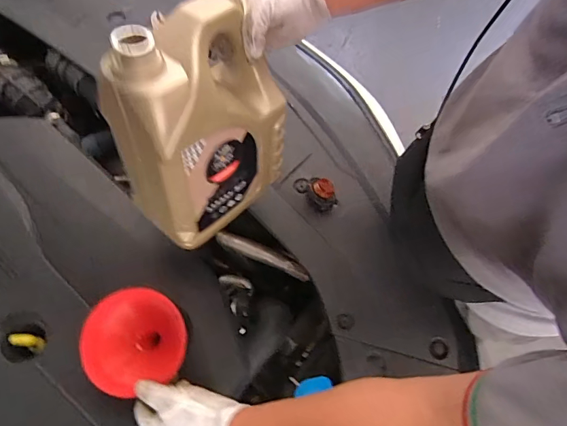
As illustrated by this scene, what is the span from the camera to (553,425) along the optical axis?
0.243 meters

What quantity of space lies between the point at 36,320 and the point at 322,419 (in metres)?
0.441

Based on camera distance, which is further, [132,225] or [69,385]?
[132,225]

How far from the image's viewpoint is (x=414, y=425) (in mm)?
341

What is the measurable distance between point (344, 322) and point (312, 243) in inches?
5.40

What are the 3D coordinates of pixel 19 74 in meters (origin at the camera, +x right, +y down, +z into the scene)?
(-0.520, -0.272, 0.826)

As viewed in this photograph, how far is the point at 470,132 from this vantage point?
15.37 inches

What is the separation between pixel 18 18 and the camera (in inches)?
33.27

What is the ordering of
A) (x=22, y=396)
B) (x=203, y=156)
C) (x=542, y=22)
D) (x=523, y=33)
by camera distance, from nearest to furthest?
1. (x=542, y=22)
2. (x=523, y=33)
3. (x=203, y=156)
4. (x=22, y=396)

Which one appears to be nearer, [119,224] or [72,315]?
[72,315]

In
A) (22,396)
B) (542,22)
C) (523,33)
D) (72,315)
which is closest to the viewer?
(542,22)

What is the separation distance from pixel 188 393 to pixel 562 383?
0.376m

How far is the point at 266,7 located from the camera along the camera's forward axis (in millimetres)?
425

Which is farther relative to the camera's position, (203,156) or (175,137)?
(203,156)

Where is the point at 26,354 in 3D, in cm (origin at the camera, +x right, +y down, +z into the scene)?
(-35.5, 19.4, 57.8)

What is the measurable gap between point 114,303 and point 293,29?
397 mm

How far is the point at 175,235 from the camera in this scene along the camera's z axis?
533 mm

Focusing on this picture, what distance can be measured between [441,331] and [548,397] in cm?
42.8

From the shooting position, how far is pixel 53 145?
71.3 cm

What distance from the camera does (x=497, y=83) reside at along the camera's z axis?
359 millimetres

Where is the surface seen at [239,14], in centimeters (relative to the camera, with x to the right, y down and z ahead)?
(-4.5, -20.2, 42.8)

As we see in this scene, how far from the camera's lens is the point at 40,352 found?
0.587 metres

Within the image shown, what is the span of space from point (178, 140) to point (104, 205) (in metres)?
0.353
